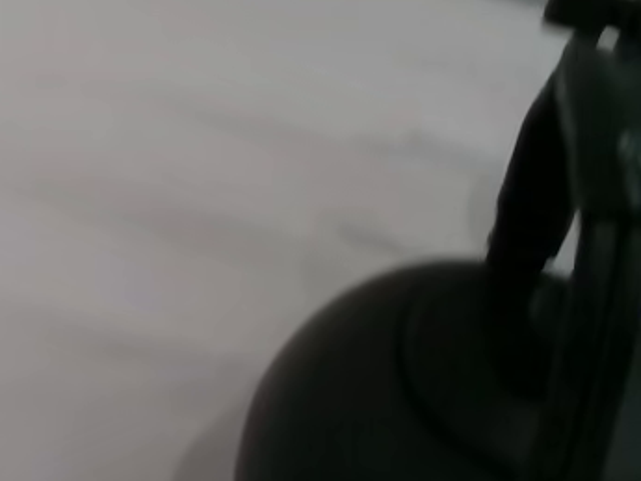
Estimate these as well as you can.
**Next: the spot at pixel [411, 10] or the spot at pixel [407, 123], which is closer to the camera?**
The spot at pixel [407, 123].

**Is the distance from the camera to the spot at pixel [235, 116] smaller than the distance from the camera to the spot at pixel [121, 457]? (yes/no)**
No.

**Verify: the spot at pixel [365, 160] has smaller depth from the camera than the spot at pixel [181, 437]. (yes/no)**
No.

**If I drew a straight line from the spot at pixel [344, 177] to the spot at pixel [235, 116], how long would it be?**
58 mm.

**How far off is the spot at pixel [344, 177] from whoever took this picture?**
462 mm.

**How far from the spot at pixel [181, 437] is the spot at pixel [365, 160]?**
179 mm.

